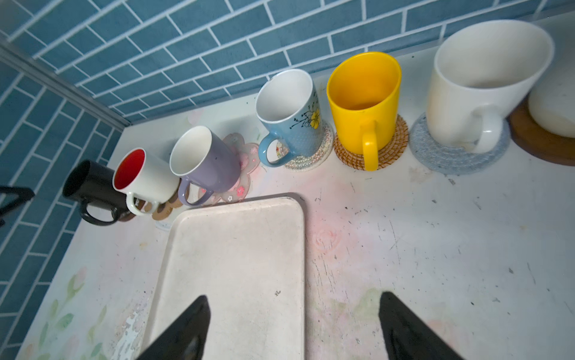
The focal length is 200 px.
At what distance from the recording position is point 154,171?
1.250 ft

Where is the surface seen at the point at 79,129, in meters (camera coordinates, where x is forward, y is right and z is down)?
(0.599, -0.629, -0.161)

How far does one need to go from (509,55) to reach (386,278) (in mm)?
251

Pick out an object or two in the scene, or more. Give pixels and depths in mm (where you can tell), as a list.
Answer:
- woven rattan coaster (393,149): 293 mm
- pale blue knit coaster (435,156): 268 mm
- clear patterned round coaster (315,156)
- pink flower coaster (246,162): 398 mm

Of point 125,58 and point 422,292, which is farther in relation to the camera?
point 125,58

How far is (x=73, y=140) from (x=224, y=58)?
0.523 meters

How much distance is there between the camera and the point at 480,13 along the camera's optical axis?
1.065ft

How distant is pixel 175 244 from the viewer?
0.389 meters

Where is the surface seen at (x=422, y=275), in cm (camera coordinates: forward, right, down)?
(23.2, 14.9, 9.3)

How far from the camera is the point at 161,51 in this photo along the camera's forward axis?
0.450 m

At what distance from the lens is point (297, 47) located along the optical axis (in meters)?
0.407

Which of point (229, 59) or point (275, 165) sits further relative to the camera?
point (229, 59)

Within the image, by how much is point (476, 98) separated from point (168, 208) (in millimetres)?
506

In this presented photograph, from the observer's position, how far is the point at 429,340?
0.066m

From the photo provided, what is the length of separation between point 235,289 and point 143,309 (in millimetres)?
198

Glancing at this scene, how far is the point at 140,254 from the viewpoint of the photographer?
417mm

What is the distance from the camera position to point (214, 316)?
0.304 m

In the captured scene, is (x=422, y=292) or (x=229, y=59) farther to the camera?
(x=229, y=59)
